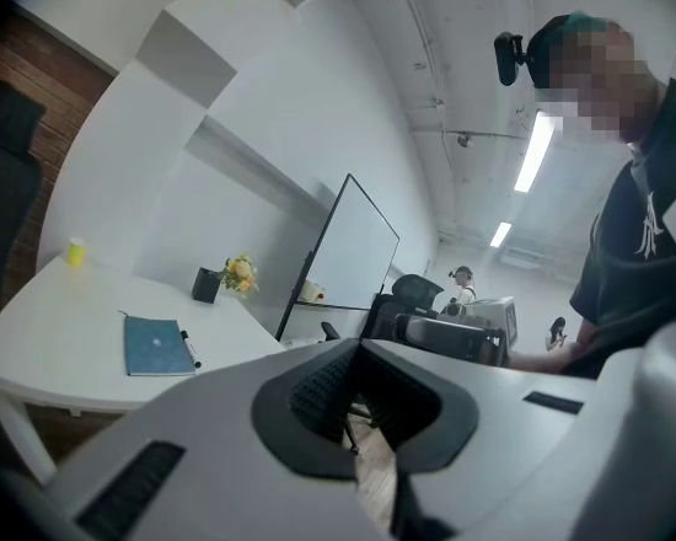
So is the spot at pixel (371, 149) further from the camera than 0.84 m, would you say? True or false? -> True
So is the spot at pixel (463, 204) further from the camera than 6 m, would you say? True or false? -> False
So is the spot at pixel (293, 167) further from the camera than 2 m, would you say? True or false? -> False
So is the spot at pixel (430, 165) further from the camera than 1 m, would you say? True or false? -> True
So is the spot at pixel (468, 205) further from the camera than 5 m, would you say? True or false? -> False
So is the spot at pixel (338, 207) further from the camera than 0.9 m, would you say? True or false? -> True
How far is the spot at pixel (247, 103) from where the picture was taken? -> Around 0.64 m
